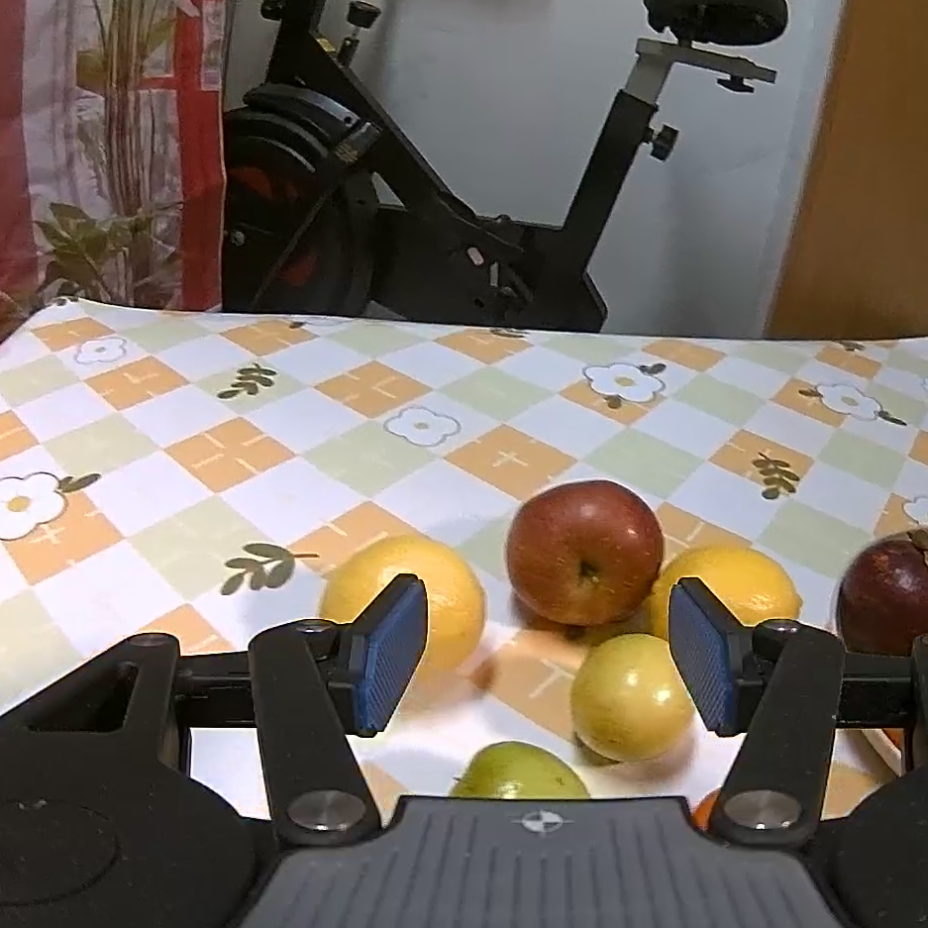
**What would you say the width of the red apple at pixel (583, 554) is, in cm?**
About 5.9 cm.

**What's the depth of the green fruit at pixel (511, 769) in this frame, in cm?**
About 19.0 cm.

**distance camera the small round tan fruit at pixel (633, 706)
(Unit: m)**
About 0.217 m.

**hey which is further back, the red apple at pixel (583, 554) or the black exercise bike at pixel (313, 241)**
The black exercise bike.

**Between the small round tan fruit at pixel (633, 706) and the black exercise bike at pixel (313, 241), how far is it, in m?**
About 1.058 m.

